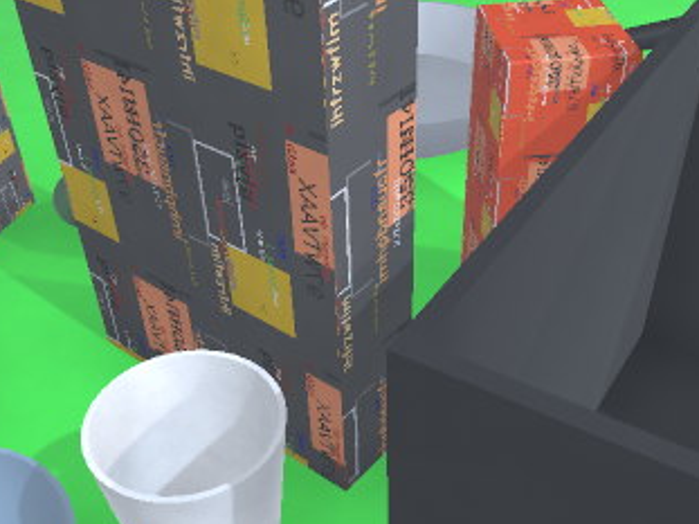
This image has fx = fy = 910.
- From the viewpoint of this shot, is the cup @ (192,450) under 100 centimetres away? Answer yes or no.
- yes
- Give the depth of the spot at (210,10) relative to the camera.
- 35.7 centimetres
- Work out how far the spot at (432,340) is from the camera's viewpoint.
- 25.5 centimetres
- Depth reading at the spot at (547,435)?
- 23.1 centimetres
- which is nearer, the spot at (538,133) or the spot at (443,91)
- the spot at (538,133)
- Tell me how far it is between the cup @ (192,450) and the spot at (547,435).
- 24.8 centimetres
